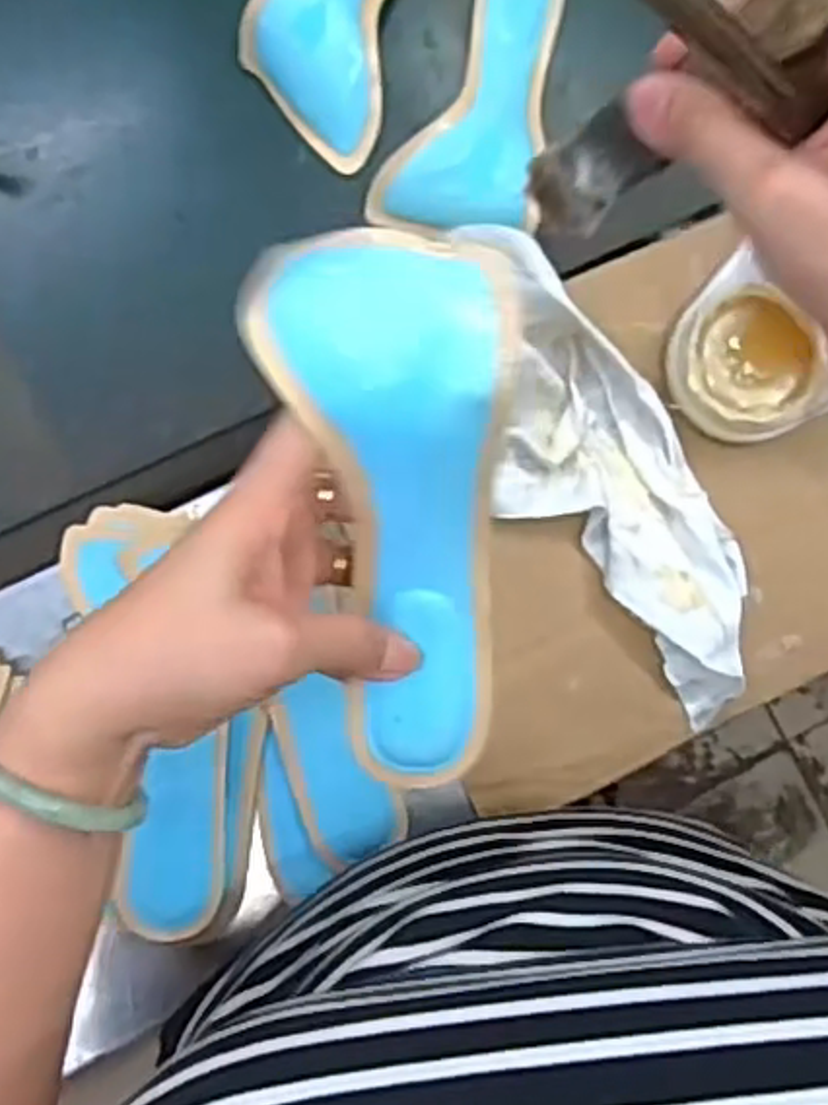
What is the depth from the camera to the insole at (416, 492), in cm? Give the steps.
Opposite edges: (304, 241), (458, 781)
Actual size parallel to the image plane ≈ 18.8 cm
Apparent size = sqrt((458 - 304)^2 + (781 - 241)^2) = 562 px
Focal length ≈ 1140 px
Depth = focal length * actual size / apparent size = 1140 * 18.8 / 562 = 38.1 cm
